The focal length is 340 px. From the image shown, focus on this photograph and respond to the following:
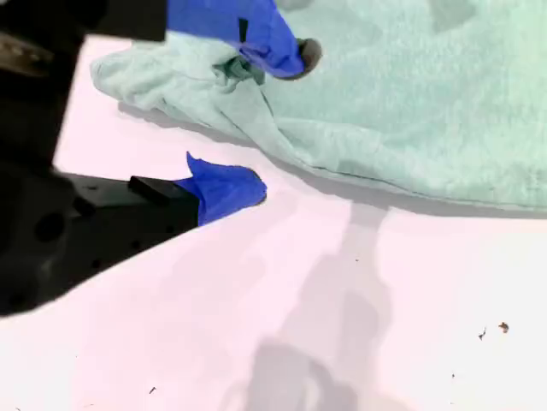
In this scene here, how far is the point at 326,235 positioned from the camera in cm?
15.3

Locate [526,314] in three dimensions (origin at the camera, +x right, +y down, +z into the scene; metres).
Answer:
(0.079, 0.033, 0.106)

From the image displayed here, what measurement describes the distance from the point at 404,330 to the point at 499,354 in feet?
0.097

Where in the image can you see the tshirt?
(411, 103)

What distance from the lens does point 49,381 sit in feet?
0.791

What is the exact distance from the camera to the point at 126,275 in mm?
226

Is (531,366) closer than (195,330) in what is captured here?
Yes

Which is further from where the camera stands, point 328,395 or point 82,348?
point 82,348

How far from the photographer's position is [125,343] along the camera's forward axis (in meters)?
0.207

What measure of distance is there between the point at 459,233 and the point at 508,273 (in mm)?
20

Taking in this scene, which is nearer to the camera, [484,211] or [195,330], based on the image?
[484,211]

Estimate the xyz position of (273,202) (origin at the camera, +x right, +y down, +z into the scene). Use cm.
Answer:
(-0.2, -0.4, 17.5)

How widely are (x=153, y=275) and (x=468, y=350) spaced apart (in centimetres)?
17.3

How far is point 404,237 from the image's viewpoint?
0.440ft

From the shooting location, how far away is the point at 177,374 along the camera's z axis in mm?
177

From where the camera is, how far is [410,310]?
125mm

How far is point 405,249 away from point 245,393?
9.5 centimetres

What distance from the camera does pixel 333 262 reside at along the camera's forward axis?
14.7 cm
